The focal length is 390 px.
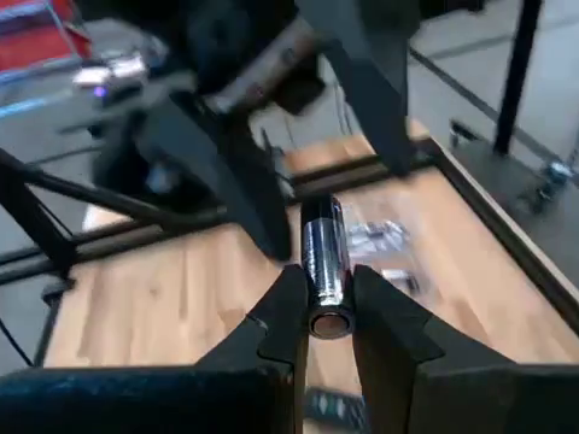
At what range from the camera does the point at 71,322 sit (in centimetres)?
63.9

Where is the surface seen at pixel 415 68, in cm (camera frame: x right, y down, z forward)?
(85.1, -100.6, 262.5)

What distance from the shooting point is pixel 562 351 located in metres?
0.459

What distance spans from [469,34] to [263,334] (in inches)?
133.26

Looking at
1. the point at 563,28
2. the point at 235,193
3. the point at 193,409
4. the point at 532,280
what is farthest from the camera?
the point at 563,28

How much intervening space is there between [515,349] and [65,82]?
11.520ft

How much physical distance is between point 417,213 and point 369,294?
0.615 metres

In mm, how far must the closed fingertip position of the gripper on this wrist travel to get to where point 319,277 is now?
8

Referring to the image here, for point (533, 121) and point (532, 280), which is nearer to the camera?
point (532, 280)

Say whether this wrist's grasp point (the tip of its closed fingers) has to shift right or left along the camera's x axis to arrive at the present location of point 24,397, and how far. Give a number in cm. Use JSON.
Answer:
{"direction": "left", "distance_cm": 3.4}

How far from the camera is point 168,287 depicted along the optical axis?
655 millimetres

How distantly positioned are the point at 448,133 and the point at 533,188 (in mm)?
624

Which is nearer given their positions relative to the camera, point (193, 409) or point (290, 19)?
point (193, 409)

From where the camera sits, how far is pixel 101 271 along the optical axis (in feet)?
2.339

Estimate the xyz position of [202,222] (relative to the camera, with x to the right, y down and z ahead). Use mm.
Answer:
(-163, 10, 731)

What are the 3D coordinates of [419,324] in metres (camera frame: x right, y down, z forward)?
(0.023, 0.019, 0.070)

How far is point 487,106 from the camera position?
6.950 feet

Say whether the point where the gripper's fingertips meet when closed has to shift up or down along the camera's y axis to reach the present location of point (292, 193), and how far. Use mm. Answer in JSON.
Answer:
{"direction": "up", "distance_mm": 63}

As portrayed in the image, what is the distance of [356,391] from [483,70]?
2.526m

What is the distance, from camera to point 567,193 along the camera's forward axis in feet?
5.172

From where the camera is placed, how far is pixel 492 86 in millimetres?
2278

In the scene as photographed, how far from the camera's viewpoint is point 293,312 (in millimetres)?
75

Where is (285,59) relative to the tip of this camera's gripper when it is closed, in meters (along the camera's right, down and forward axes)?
(-0.013, -0.087, 0.062)

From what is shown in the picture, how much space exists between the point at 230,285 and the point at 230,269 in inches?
1.35

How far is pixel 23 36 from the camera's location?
2639 mm

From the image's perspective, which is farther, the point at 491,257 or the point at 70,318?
the point at 70,318

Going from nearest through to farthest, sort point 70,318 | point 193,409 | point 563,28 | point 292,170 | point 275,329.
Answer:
point 193,409, point 275,329, point 70,318, point 292,170, point 563,28
